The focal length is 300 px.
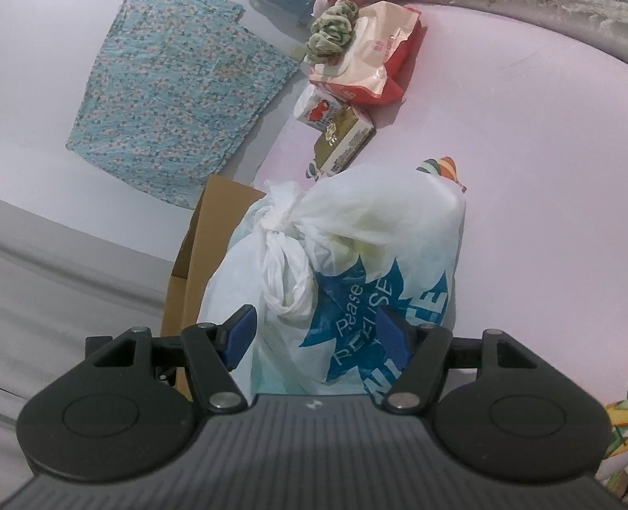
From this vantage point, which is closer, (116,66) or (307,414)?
(307,414)

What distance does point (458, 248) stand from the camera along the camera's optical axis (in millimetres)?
163

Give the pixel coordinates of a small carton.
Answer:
[343, 134]

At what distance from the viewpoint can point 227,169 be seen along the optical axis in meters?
1.801

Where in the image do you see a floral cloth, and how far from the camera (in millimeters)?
(180, 94), 1464 millimeters

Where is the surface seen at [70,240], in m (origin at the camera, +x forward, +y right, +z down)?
(1.517, -1.622, -0.093)

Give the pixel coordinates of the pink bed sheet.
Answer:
[533,154]

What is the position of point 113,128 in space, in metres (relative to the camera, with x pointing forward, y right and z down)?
(1.386, -1.192, -0.749)

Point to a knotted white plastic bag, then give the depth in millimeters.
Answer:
(371, 235), 157 millimeters

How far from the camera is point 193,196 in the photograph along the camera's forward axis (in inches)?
69.90

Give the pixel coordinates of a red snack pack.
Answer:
(374, 65)

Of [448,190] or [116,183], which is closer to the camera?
[448,190]

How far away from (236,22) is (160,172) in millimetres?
997

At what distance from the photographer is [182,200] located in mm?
1752

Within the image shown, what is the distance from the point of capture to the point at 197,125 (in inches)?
62.72

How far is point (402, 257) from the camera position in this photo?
0.156 meters

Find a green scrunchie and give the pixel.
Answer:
(331, 29)

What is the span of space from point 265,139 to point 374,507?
1937mm

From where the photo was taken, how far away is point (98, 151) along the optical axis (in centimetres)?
140.6

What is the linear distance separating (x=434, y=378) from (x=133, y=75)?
1957mm

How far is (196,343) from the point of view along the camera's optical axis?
8.3 cm

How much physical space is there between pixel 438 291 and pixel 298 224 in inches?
3.36

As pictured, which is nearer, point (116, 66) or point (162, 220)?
point (116, 66)
